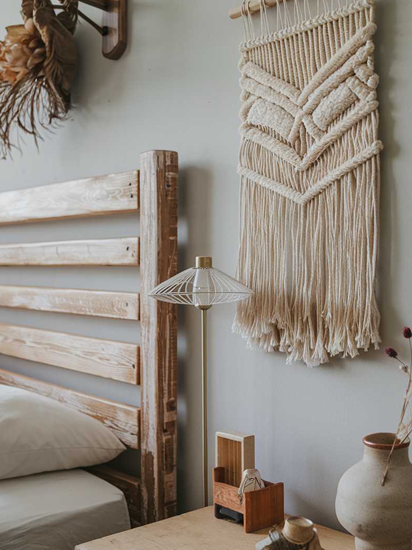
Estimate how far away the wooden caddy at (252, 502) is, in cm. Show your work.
Opposite edges: (248, 435), (248, 533)
True span ~ 22.0 cm
Apparent span = 533 - 435 = 98 px
Focal length ~ 660 px
Depth = focal length * true span / apparent span = 660 * 22.0 / 98 = 148.2 cm
